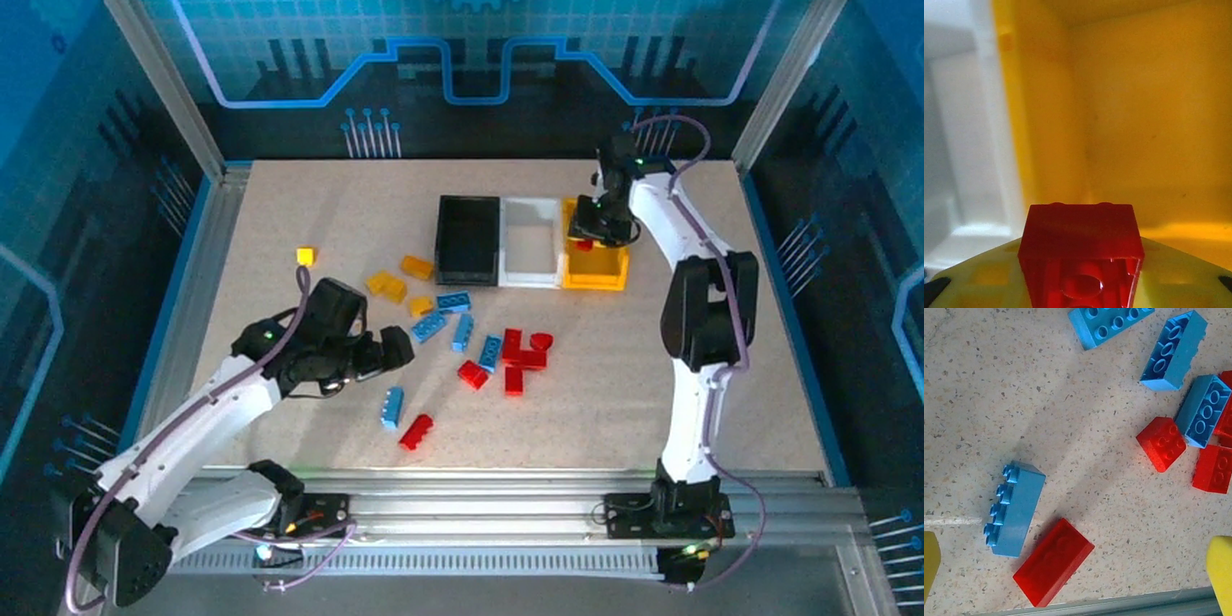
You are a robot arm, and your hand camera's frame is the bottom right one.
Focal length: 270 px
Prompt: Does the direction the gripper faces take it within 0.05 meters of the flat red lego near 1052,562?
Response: no

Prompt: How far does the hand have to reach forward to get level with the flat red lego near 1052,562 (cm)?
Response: About 8.2 centimeters along the axis.

